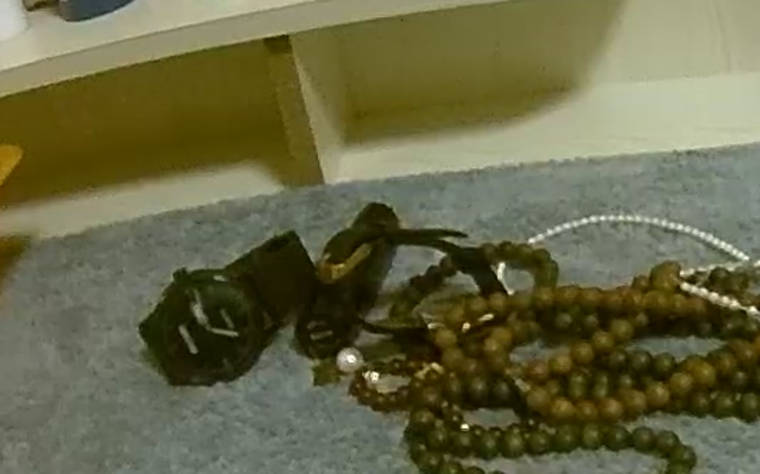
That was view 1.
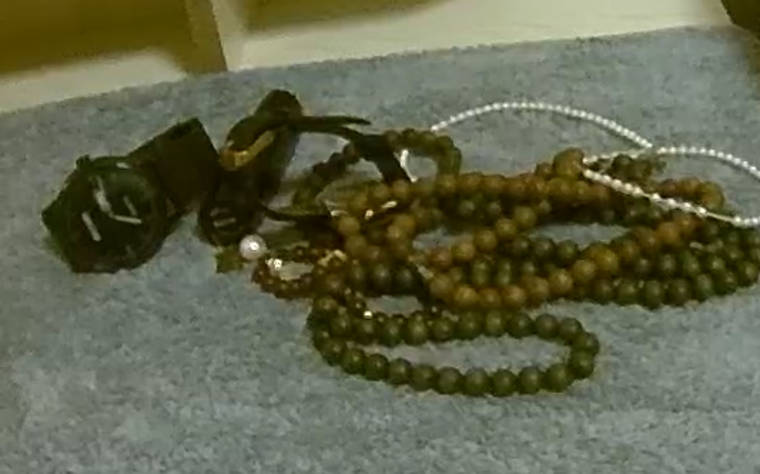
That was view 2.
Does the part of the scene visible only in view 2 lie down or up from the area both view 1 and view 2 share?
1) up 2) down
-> 2
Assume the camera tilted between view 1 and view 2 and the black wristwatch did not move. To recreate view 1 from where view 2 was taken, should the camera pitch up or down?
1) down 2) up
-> 2
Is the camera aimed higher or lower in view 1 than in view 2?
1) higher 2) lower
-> 1
